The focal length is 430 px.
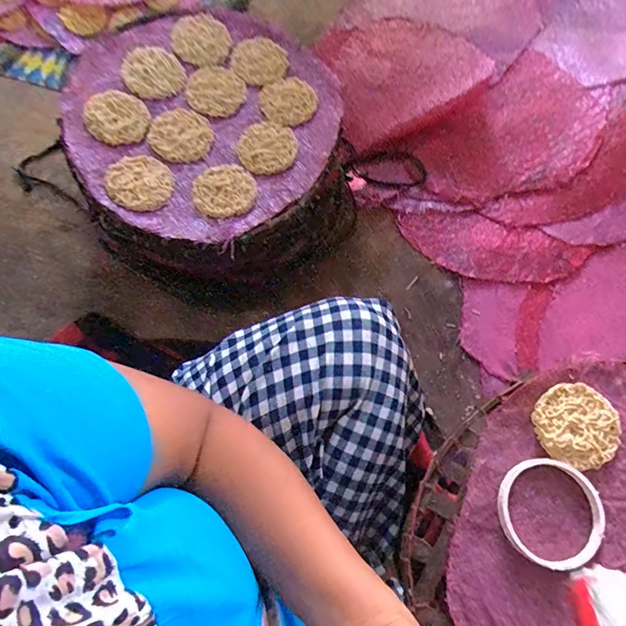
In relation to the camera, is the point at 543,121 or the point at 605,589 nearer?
the point at 605,589

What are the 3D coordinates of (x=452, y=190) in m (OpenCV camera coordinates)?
(0.230, -0.202, 0.707)

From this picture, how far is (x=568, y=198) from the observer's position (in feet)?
2.203

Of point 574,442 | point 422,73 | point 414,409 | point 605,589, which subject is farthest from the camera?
point 422,73

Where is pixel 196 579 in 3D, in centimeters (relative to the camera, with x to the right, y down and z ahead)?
(-6.6, 15.1, 23.9)

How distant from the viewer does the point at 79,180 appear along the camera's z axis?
53.0 centimetres

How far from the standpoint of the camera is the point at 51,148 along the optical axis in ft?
2.343

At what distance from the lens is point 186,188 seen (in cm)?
54.2

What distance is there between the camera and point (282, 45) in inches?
24.46

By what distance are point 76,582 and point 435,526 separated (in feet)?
0.957

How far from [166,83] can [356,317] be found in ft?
1.334

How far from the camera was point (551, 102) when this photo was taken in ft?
2.366

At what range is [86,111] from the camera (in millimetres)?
548

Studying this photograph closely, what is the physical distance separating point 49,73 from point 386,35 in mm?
597

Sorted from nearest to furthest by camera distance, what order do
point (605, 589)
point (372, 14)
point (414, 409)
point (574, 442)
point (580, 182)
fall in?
1. point (605, 589)
2. point (574, 442)
3. point (414, 409)
4. point (580, 182)
5. point (372, 14)

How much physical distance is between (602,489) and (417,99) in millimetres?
631

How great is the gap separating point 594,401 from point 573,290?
0.304m

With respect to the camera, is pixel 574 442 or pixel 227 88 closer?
pixel 574 442

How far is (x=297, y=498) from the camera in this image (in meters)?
0.326

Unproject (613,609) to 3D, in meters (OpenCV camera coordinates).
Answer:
(0.145, 0.143, 0.196)

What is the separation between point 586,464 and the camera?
0.372m

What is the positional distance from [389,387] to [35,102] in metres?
0.724

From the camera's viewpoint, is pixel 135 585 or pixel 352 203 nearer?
pixel 135 585
